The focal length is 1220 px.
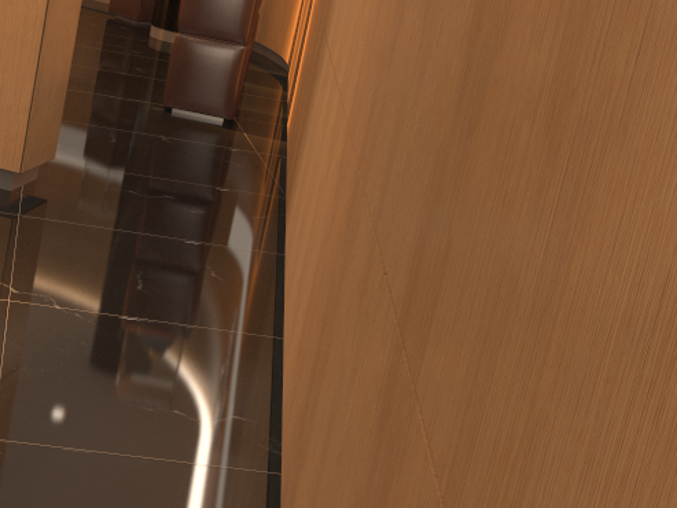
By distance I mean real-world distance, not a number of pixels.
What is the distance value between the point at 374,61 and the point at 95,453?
124cm

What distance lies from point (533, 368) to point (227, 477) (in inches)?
90.7

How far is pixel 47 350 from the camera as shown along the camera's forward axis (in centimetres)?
368

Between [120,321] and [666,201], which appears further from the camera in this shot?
[120,321]

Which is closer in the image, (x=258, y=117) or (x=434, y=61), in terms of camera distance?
(x=434, y=61)

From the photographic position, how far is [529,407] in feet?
3.17

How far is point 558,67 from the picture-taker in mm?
1074

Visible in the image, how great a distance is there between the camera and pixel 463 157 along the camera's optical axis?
1437mm

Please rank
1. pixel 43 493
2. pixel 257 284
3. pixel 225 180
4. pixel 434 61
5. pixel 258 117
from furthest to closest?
pixel 258 117 → pixel 225 180 → pixel 257 284 → pixel 43 493 → pixel 434 61

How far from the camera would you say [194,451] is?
3.28 m

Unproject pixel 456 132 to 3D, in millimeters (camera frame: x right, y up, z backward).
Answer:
(144, 150, -1515)

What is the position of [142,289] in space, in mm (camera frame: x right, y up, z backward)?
(-713, -128, -4402)

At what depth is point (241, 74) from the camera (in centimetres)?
766

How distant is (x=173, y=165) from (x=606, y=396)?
5.68 m

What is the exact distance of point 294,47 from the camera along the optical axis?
957 centimetres

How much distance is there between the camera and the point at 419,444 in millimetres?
1371

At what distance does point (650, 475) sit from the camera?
702 mm

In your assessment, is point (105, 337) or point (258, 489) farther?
point (105, 337)

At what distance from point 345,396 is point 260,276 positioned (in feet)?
9.15

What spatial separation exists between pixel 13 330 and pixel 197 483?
3.24ft

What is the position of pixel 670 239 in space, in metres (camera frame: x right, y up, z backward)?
(0.19, 0.01, -0.74)

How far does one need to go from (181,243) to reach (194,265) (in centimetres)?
27

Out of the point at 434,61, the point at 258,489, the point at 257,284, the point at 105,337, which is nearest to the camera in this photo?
the point at 434,61
